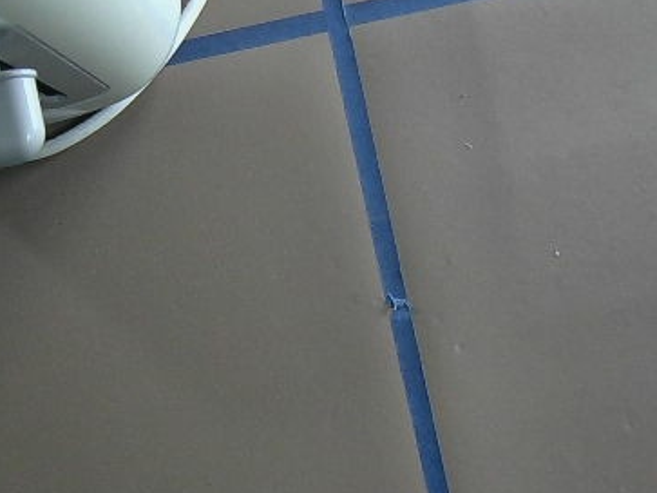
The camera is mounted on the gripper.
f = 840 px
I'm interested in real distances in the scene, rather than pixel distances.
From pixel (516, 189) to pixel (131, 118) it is 17.9 cm.
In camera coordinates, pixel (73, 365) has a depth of 38.7 cm.
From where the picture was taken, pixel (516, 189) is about 38.5 cm away.
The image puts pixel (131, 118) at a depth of 38.7 cm.
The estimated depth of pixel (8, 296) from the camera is 38.7 cm.
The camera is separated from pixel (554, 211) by 38.5 cm.
